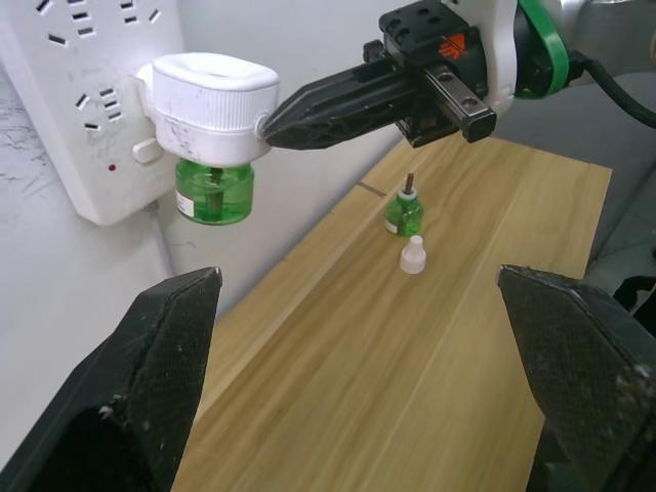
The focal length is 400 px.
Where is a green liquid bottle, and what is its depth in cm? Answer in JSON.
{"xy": [215, 197], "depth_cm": 20.5}
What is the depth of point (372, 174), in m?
0.60
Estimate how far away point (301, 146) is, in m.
0.19
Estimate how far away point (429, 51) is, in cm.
18.4
